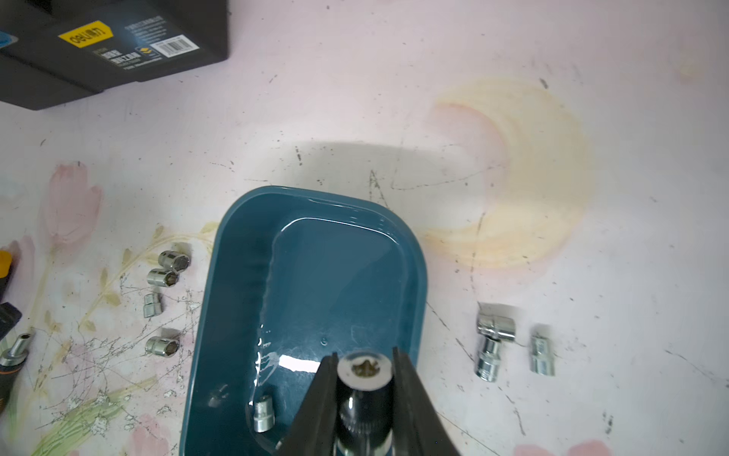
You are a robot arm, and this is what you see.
Work out how far the steel socket at pixel (365,369) is from the camera's viewpoint. [centimeters] Roughly is fine.
8cm
The steel socket at pixel (365,369) is how far from the storage box at pixel (237,276), in centimeters? Roughly is fine.
17cm
Please verify whether the lens is less than 10cm from the storage box at pixel (237,276). Yes or no?
no
